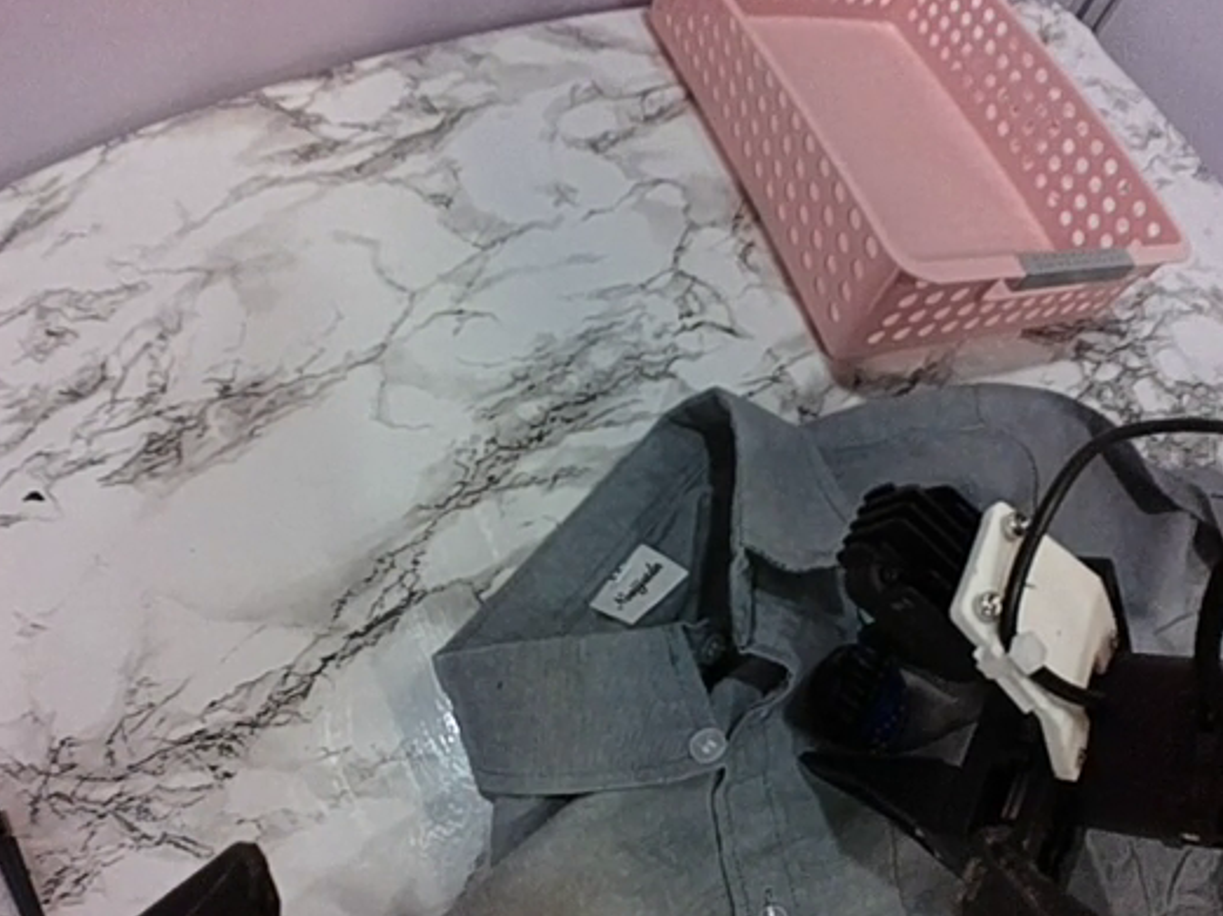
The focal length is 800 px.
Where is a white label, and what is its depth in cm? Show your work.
Pixel: (646, 578)
Opposite edges: (608, 616), (666, 558)
Size in the image = sqrt((666 - 608)^2 + (616 - 558)^2) = 82 px
Physical size: about 3.0 cm
Depth = focal length * physical size / size in the image = 800 * 3.0 / 82 = 29.3 cm
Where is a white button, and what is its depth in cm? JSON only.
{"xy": [707, 743], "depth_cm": 23.5}
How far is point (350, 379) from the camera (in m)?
0.321
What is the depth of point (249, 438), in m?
0.303
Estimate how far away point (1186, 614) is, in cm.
32.5
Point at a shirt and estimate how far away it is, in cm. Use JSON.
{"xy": [681, 903], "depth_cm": 24.0}
